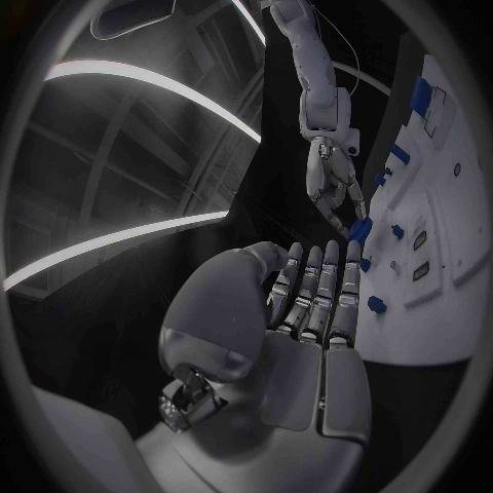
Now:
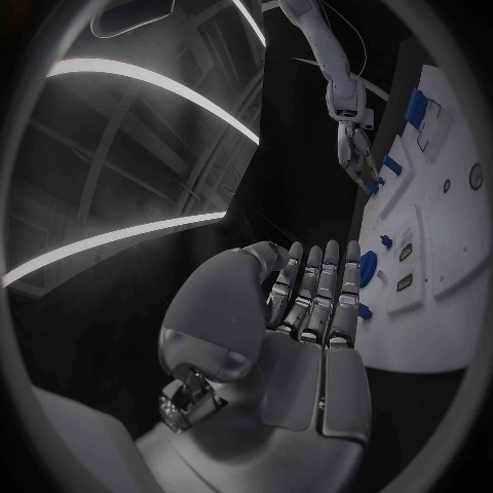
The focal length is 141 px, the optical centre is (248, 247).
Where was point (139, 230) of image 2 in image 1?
[141, 231]
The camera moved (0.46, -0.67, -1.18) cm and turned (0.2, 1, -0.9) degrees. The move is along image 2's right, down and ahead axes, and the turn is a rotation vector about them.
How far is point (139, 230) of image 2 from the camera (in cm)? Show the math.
In image 1: (141, 231)
Lens distortion: too large to triangulate
Estimated depth ≈ 124.8 cm
